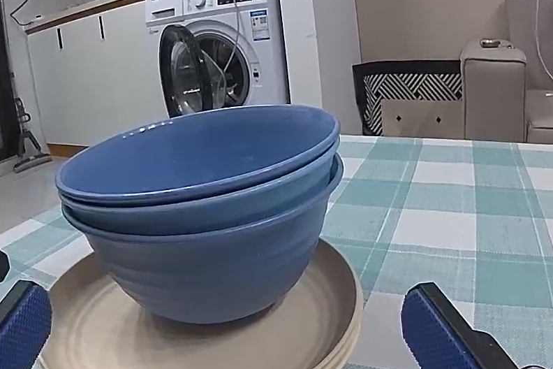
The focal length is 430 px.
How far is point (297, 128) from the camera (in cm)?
27.9
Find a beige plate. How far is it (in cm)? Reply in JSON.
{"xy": [130, 366], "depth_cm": 22.2}
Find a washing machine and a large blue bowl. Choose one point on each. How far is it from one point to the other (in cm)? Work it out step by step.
Washing machine: pixel (216, 31), depth ≈ 159.2 cm
Large blue bowl: pixel (259, 202), depth ≈ 18.0 cm
Offset in the image plane ≈ 53.8 cm
Depth offset = 159.2 - 18.0 = 141.2 cm
Distance = √(offset in the image plane² + depth offset²) = √(53.8² + 141.2²) = 151.1 cm
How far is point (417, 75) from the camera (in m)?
1.748
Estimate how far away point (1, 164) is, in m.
2.447
